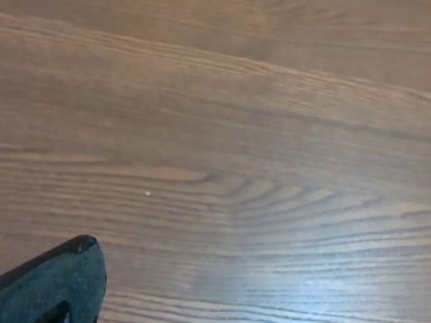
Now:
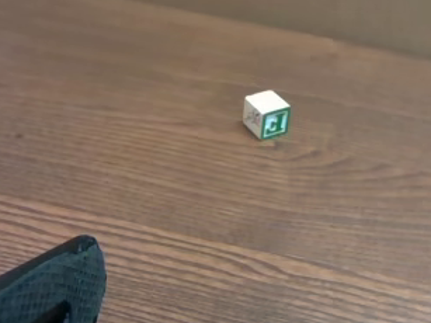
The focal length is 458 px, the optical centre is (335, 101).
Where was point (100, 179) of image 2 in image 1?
[156, 21]
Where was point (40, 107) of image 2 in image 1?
out of view
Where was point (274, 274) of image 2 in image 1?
[267, 71]
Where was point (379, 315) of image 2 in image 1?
[321, 89]
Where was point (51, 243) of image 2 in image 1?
[146, 58]
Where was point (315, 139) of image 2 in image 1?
out of view
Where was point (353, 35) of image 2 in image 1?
out of view
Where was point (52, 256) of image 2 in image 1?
on the gripper
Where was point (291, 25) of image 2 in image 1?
out of view
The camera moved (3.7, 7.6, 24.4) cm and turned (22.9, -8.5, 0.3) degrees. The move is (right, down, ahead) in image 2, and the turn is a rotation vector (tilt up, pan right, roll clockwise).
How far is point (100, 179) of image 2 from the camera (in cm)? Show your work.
In image 1: (156, 21)
Lens distortion: small
Without the rotation = (156, 21) rotated by (-22.9, 8.5, -0.3) degrees = (230, 207)
Parallax in x = 230 - 100 = 130 px
Pixels from centre = 230 - 335 = -105 px
Depth = (focal length * move right - pixels from centre * move ahead) / parallax = (458 * 3.7 - (-105) * 24.4) / 130 = (1694.6 - (-2562)) / 130 = 4256.6 / 130 = 32.7 cm
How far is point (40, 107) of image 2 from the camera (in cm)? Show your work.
In image 1: out of view, so can't triangulate
Estimated depth ~ 39.1 cm
